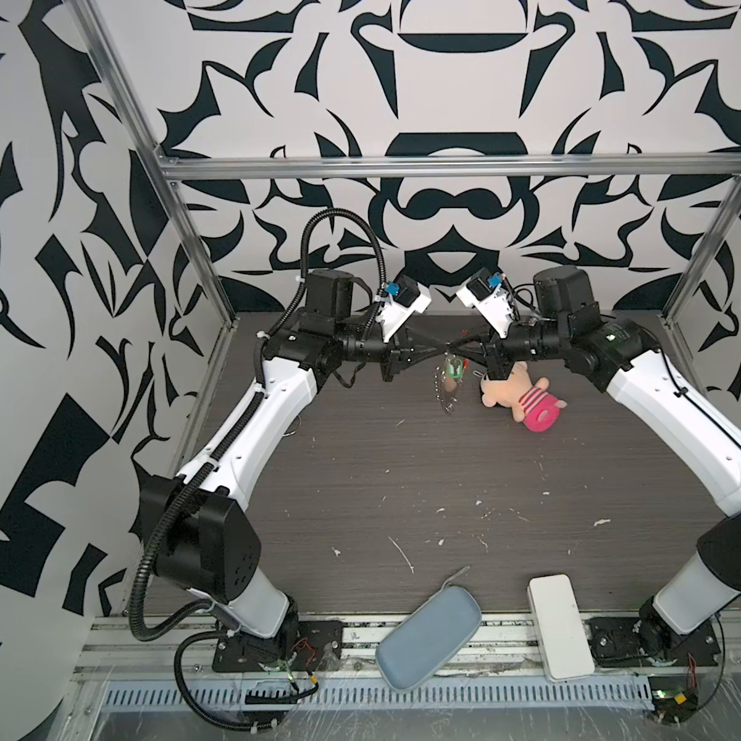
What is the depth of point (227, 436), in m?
0.482
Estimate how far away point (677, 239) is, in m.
1.121
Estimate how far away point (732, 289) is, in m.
1.051
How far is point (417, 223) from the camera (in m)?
1.090
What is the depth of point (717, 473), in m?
0.467
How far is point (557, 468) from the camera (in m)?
0.963
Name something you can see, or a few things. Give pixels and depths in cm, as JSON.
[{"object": "pink plush doll", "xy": [531, 405], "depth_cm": 98.7}]
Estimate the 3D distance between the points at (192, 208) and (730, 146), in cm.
114.7
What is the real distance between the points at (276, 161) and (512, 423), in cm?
73.8
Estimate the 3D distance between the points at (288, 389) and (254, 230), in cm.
69.1
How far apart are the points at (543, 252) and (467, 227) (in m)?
0.201
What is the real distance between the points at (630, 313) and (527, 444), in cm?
52.5
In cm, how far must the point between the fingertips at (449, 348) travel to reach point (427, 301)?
10.7
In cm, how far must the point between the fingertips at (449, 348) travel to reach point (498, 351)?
10.8
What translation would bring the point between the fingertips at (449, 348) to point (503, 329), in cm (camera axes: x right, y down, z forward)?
7.2, -2.4, -8.0
